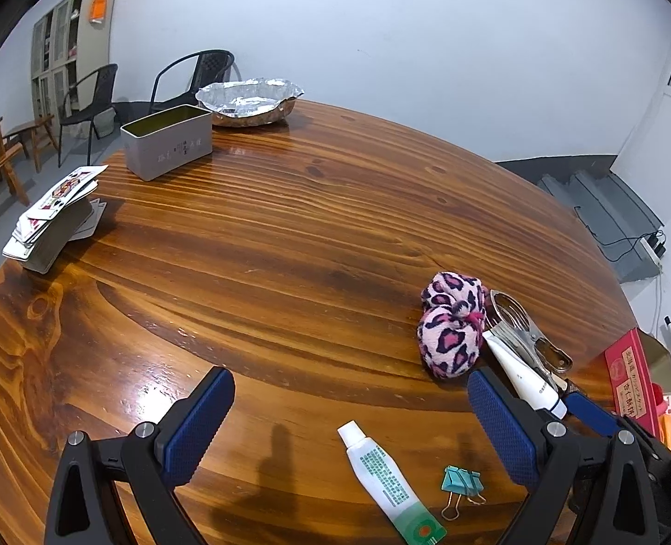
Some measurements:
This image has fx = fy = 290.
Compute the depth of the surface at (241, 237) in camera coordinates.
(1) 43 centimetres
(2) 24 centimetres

2

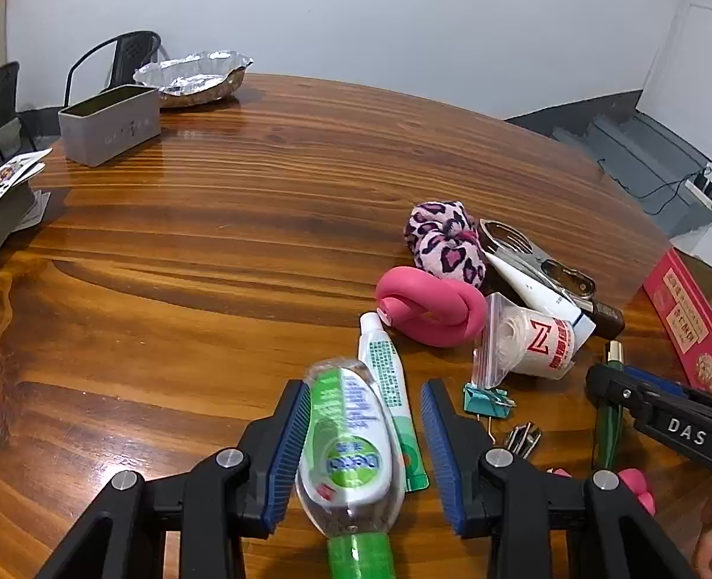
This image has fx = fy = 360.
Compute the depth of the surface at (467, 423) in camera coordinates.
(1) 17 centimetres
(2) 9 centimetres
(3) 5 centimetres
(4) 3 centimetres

2

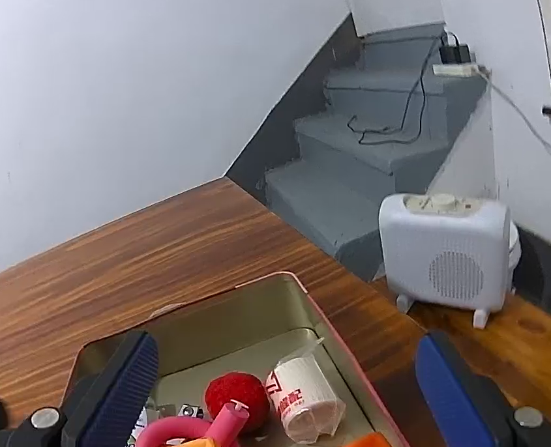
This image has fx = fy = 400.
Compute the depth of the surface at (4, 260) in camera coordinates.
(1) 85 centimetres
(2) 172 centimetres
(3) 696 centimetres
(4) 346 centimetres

2

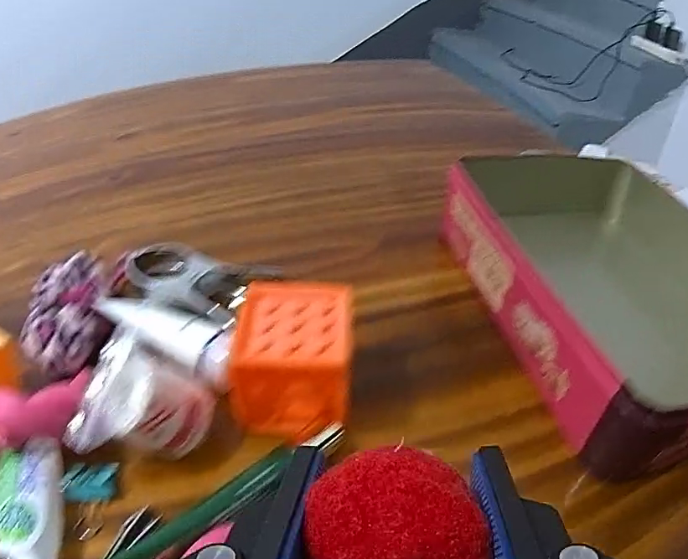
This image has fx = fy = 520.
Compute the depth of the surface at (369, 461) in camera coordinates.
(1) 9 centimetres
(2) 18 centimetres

1

